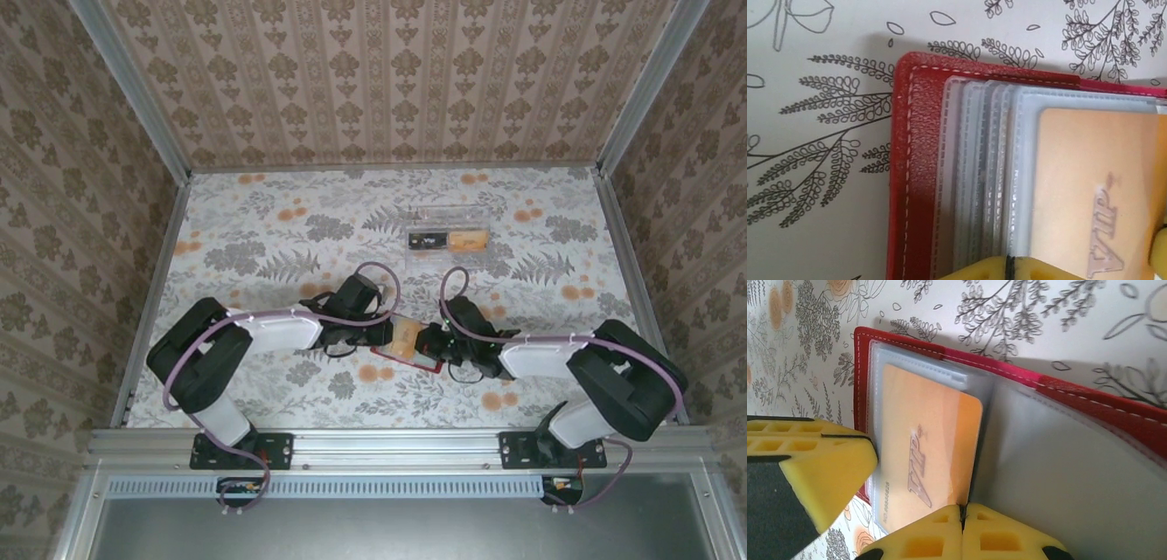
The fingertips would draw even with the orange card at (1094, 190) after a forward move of 0.8 inches.
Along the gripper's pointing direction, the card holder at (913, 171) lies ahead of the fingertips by 0.2 inches.
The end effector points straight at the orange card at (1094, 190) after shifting 1.0 inches to the right and 0.5 inches up.
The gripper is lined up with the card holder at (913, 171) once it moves 0.9 inches to the left and 1.1 inches up.
